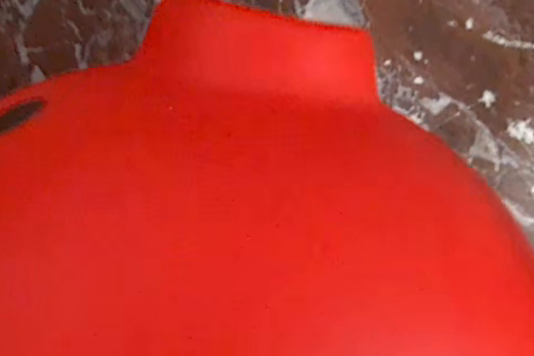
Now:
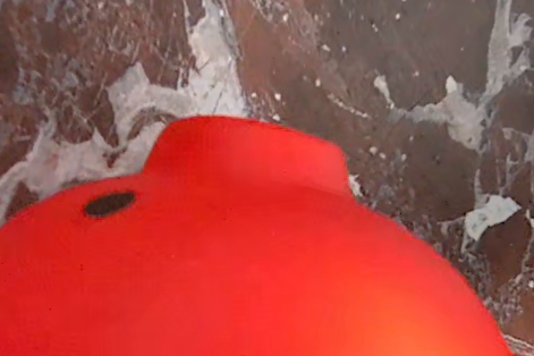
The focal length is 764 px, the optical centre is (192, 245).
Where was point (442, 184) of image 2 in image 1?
out of view
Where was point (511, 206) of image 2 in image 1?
out of view
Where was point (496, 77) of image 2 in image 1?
out of view
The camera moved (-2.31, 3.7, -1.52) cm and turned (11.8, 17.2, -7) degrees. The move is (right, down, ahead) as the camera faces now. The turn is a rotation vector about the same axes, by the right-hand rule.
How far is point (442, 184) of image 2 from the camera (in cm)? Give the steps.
Same point in image 1: out of view, so can't triangulate
Estimated depth: about 23.6 cm
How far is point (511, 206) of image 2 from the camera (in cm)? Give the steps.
Same point in image 1: out of view, so can't triangulate
Estimated depth: about 25.4 cm
